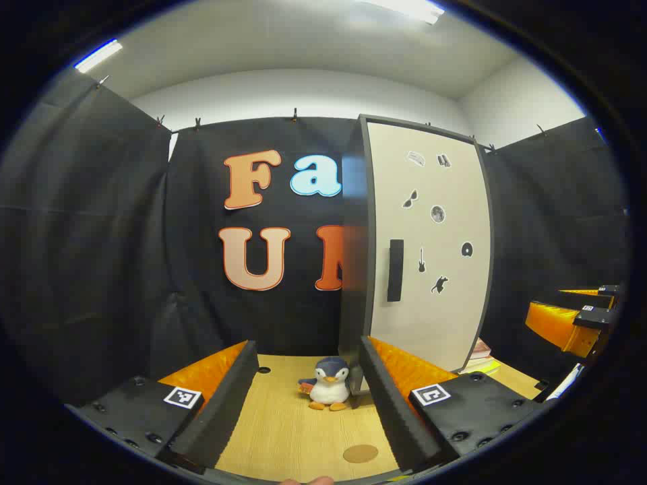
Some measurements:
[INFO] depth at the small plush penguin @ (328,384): 51.5 cm.
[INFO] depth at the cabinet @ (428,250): 46.9 cm.
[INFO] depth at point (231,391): 7.9 cm.
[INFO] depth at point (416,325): 47.0 cm.
